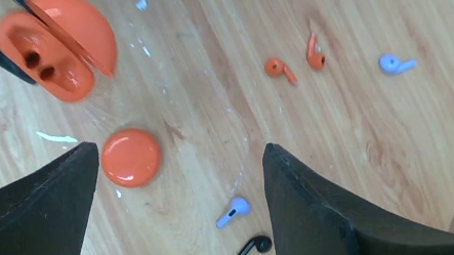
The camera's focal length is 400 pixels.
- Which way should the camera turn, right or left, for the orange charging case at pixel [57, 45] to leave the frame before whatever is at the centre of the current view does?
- Right
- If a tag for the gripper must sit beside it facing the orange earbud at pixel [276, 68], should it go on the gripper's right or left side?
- Right
